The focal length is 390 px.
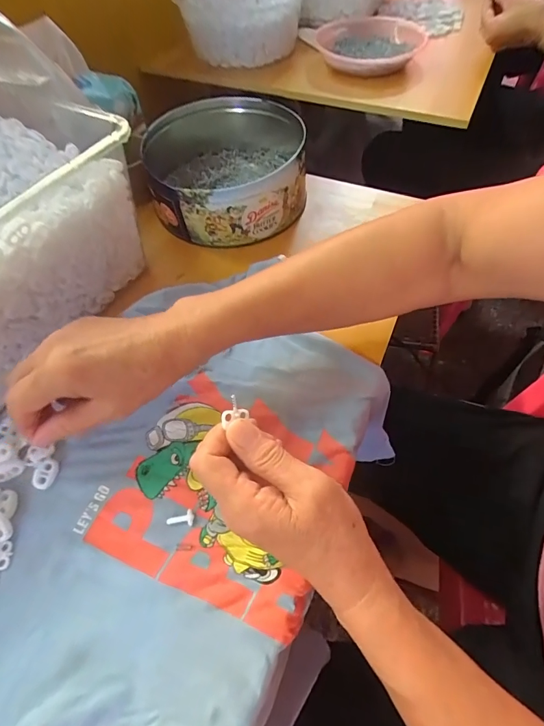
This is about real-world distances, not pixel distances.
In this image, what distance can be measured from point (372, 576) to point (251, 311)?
0.184 m

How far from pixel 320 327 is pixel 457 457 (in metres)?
0.232

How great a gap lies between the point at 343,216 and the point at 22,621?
486 millimetres

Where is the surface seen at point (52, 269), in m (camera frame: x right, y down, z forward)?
(-0.182, -0.078, 0.322)

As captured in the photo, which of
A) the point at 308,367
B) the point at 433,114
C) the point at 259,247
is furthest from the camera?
the point at 433,114

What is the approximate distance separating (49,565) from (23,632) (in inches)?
1.54

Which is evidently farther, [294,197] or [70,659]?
[294,197]

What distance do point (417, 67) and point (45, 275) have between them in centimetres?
71.1

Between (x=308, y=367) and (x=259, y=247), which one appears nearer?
(x=308, y=367)

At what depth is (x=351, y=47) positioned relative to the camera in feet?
2.396

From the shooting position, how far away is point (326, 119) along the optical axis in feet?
2.901

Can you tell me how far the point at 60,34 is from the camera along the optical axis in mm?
476

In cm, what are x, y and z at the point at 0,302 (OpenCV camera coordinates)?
(-20.5, -4.6, 29.3)

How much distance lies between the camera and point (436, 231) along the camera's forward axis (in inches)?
10.90

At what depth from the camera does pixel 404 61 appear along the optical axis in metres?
0.639

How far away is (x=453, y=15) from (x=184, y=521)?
3.468ft

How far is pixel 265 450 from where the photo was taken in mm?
235

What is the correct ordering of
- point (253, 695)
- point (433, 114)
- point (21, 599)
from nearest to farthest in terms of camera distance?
point (253, 695) < point (21, 599) < point (433, 114)

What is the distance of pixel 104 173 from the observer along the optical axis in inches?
13.37

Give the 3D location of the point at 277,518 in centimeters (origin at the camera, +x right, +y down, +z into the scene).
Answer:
(0.3, 8.7, 21.7)

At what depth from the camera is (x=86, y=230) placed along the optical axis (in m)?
0.332

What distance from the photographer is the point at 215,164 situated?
0.517m

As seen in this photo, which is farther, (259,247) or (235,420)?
(259,247)
